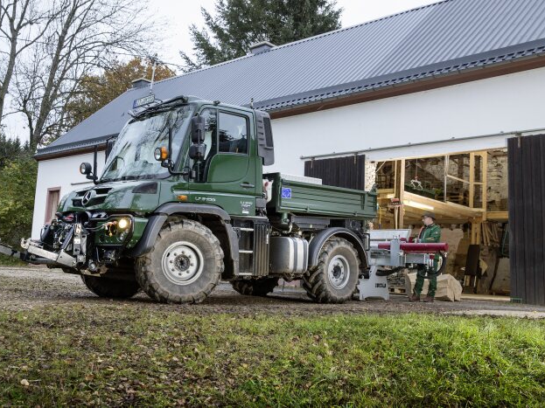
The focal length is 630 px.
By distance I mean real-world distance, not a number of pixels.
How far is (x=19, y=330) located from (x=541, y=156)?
9.66 m

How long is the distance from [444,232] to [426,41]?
577 centimetres

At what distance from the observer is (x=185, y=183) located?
8.67 m

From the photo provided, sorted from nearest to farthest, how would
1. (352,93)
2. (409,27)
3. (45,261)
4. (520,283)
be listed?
(45,261)
(520,283)
(352,93)
(409,27)

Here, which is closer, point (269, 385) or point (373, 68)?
point (269, 385)

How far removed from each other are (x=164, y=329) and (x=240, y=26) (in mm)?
33854

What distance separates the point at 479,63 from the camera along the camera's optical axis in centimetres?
1258

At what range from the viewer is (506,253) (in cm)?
1726

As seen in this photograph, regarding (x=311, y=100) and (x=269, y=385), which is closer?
(x=269, y=385)

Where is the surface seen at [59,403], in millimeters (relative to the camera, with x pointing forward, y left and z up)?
(3984, 1345, -1262)

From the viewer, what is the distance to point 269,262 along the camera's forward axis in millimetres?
9758

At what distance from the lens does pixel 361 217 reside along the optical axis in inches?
444

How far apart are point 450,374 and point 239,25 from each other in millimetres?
34929

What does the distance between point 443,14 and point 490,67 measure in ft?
17.0

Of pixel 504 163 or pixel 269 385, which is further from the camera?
pixel 504 163

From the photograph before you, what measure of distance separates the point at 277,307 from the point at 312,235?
2030 millimetres

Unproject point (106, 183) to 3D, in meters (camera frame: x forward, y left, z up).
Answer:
(9.21, 2.43, 0.31)

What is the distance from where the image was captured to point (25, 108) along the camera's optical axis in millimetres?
33379

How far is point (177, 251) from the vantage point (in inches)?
332

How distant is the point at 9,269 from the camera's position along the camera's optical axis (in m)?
18.6

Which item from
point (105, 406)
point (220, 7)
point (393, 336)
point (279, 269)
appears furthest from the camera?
point (220, 7)

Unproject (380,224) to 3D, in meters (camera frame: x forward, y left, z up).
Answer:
(17.51, -3.00, -0.58)

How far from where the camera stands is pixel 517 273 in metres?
11.8
